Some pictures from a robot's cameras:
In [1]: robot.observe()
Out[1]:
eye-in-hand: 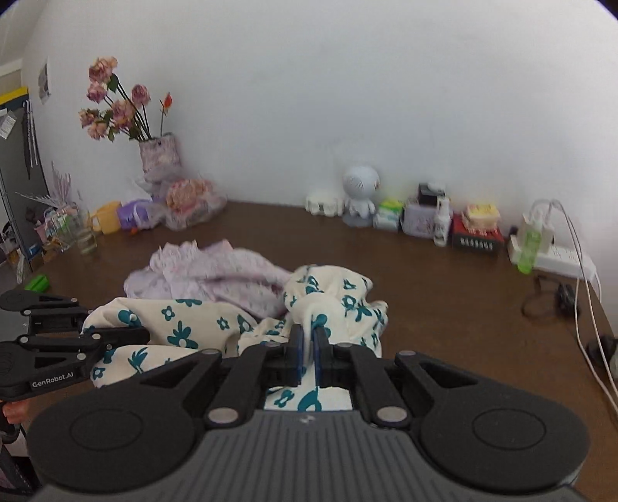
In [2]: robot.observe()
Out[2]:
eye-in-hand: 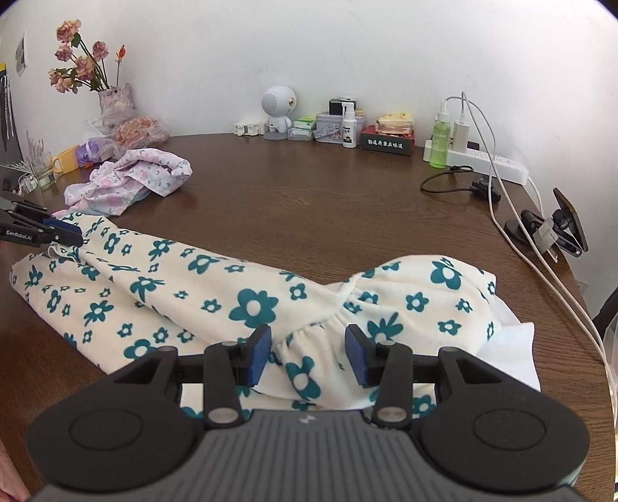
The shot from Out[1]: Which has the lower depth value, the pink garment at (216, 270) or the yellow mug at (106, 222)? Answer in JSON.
{"value": "pink garment"}
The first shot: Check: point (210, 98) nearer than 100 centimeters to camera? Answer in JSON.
{"value": true}
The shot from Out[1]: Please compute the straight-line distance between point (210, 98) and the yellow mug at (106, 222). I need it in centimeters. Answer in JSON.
{"value_cm": 49.6}
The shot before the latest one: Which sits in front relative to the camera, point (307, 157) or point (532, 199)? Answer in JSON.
{"value": "point (532, 199)"}
